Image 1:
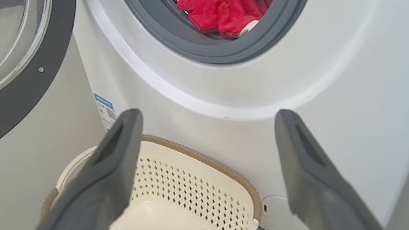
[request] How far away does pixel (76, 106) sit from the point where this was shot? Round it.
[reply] 0.90 metres
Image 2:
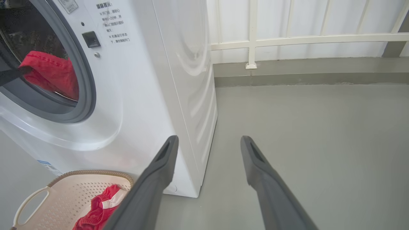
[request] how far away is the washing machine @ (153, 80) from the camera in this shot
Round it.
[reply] 0.23 metres
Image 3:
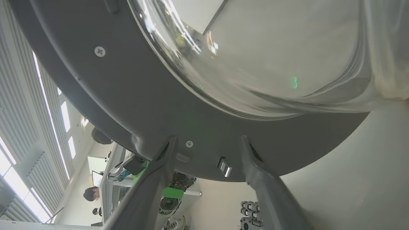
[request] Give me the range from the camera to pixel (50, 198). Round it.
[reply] 2.64 metres
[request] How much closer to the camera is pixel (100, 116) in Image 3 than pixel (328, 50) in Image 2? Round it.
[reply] 0.83 metres
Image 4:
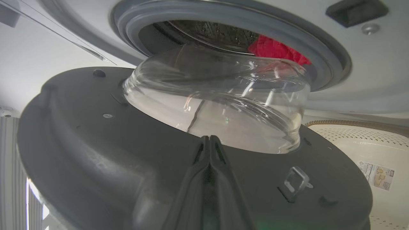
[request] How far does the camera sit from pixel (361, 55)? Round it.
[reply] 0.12 metres
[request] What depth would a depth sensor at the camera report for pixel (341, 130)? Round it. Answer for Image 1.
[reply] 0.36 metres
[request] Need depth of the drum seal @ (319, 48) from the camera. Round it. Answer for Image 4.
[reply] 0.12 metres
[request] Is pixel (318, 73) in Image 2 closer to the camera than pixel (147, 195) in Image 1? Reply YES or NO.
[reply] NO
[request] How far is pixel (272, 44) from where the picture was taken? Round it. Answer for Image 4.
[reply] 0.32 metres
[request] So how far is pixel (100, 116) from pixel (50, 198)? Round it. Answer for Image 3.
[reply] 3.97 metres
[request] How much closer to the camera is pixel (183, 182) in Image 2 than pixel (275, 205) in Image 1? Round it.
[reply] 0.12 metres
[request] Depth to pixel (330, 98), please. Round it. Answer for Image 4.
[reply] 0.31 metres
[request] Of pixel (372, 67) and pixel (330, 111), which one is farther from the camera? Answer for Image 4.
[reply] Pixel (330, 111)
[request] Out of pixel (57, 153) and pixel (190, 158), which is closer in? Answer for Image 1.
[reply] Pixel (190, 158)
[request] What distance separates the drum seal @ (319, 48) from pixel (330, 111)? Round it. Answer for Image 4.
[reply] 0.35 metres
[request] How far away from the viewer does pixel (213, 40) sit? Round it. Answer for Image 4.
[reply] 0.40 metres
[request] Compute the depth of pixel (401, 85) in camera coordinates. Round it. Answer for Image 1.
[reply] 0.29 metres
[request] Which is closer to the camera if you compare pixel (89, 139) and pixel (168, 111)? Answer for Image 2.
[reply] Pixel (168, 111)
